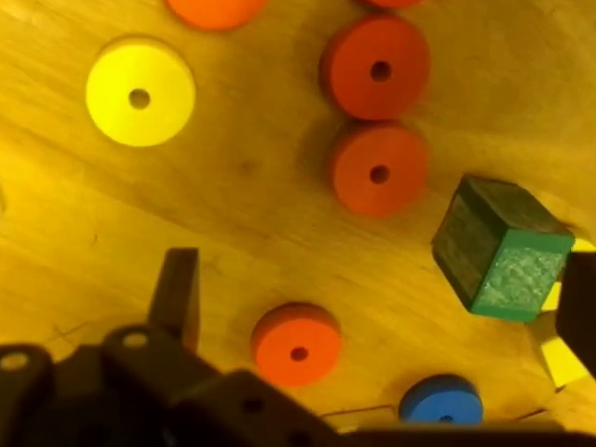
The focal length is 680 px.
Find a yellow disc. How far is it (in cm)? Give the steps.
Location: (139, 77)
Opposite edges: (86, 92), (194, 92)
Size in the image = 194 - 86 = 108 px
Actual size ≈ 3.6 cm
Distance from the camera = focal length · actual size / size in the image = 680 · 3.6 / 108 = 22.7 cm
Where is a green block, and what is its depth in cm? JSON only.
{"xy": [501, 239], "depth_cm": 23.1}
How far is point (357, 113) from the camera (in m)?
0.24
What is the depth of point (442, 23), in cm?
23.7
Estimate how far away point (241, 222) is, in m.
0.26
